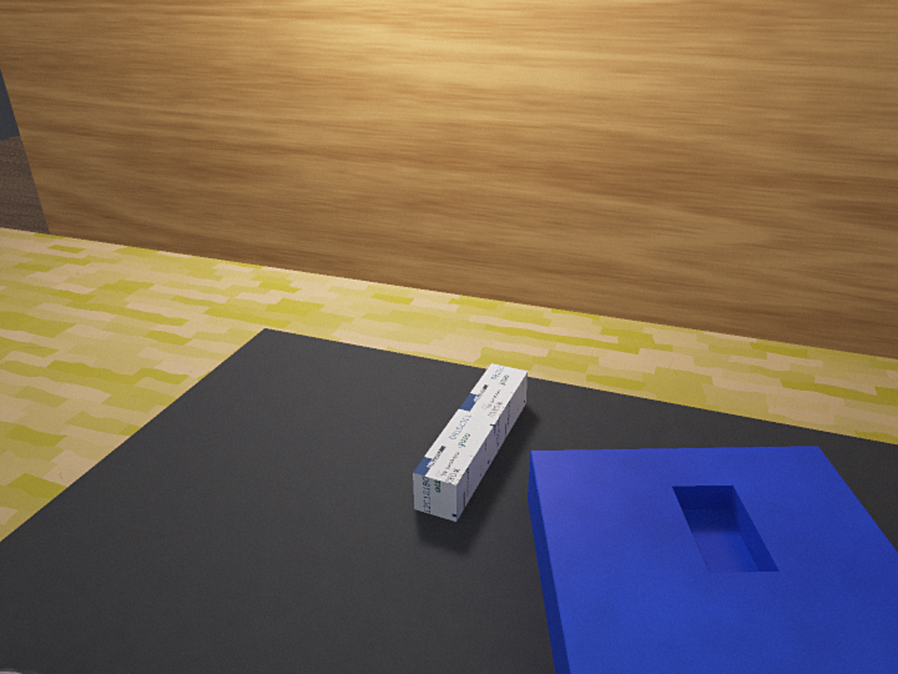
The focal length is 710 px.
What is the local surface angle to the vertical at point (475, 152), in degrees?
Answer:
0
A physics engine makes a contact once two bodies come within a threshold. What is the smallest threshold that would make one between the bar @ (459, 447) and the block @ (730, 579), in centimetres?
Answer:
3
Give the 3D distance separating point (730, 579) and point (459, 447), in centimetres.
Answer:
15
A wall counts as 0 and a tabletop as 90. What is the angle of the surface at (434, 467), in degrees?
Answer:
90
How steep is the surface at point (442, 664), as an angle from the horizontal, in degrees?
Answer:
0
